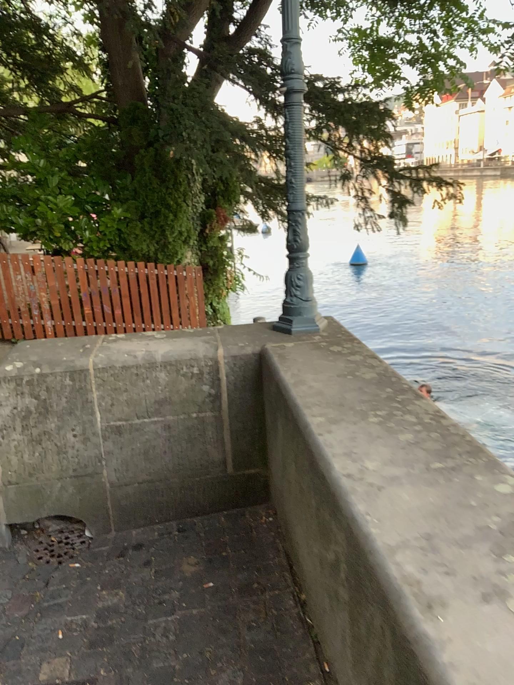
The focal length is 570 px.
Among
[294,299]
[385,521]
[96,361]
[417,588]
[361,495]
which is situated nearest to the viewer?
[417,588]

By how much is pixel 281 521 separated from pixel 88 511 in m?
0.92

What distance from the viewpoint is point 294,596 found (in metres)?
2.08

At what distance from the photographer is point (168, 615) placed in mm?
2043

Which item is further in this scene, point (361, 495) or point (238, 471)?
point (238, 471)

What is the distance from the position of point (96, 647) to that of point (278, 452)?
91 cm

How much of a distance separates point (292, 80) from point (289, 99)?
90 millimetres

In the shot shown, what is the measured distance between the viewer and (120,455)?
101 inches

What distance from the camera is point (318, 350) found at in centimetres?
236

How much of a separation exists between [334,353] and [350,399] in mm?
473

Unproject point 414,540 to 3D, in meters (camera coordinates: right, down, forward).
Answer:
(0.31, 0.40, 1.14)

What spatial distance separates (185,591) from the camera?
217 centimetres

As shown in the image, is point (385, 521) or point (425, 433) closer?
point (385, 521)

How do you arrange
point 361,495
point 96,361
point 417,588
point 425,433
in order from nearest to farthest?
point 417,588, point 361,495, point 425,433, point 96,361

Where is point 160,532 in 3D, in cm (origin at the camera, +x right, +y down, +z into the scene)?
(-44, 86, 257)

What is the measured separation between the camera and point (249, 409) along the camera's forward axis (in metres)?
2.58

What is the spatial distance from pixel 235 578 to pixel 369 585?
1215mm

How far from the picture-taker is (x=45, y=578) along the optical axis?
234cm

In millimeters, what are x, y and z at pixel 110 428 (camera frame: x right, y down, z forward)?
(-653, 386, 2520)

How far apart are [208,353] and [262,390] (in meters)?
0.29

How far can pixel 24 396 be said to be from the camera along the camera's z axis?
243cm

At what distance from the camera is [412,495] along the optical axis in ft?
4.27
